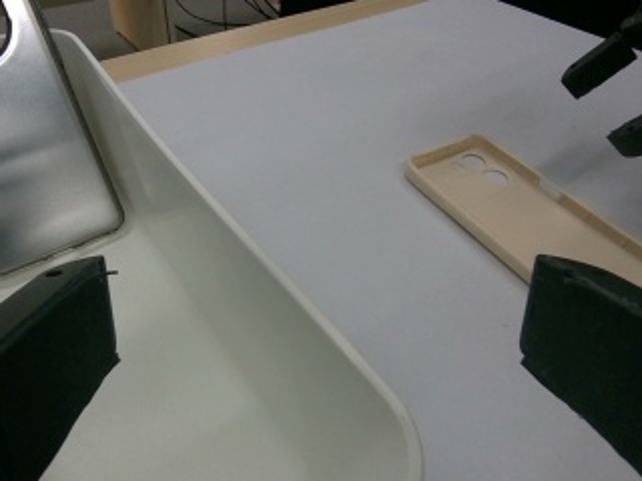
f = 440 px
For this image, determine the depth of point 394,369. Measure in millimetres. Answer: Approx. 216 mm
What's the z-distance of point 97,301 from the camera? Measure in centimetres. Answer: Approx. 8.2 cm
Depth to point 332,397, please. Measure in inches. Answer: Approx. 5.1 in
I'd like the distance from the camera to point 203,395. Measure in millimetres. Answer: Approx. 195 mm
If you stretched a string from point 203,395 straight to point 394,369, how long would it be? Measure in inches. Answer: Approx. 3.6 in
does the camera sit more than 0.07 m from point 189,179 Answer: Yes
